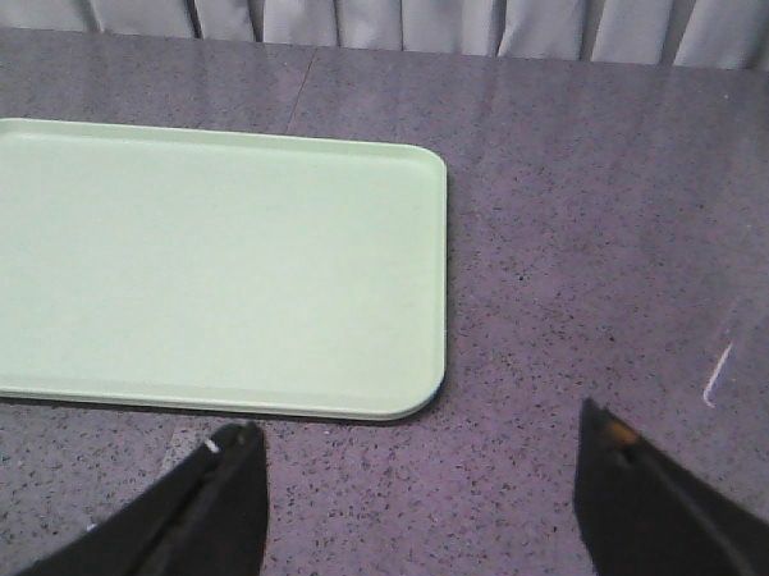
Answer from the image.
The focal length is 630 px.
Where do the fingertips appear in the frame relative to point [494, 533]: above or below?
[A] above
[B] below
[A]
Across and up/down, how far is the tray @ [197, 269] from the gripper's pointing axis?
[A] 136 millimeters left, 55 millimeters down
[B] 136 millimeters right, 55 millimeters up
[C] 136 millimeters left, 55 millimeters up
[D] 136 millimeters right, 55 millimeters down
[A]
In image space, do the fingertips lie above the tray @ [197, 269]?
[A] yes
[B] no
[B]
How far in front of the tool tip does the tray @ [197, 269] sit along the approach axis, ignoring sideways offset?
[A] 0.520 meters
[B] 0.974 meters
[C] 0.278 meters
[C]
